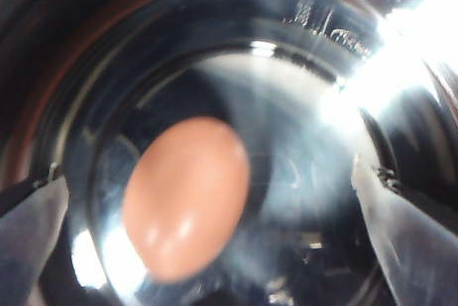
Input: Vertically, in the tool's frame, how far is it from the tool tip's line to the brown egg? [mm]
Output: Shift 10mm down to line up.
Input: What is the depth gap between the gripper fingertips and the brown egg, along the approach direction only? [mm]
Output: I'd say 10mm.
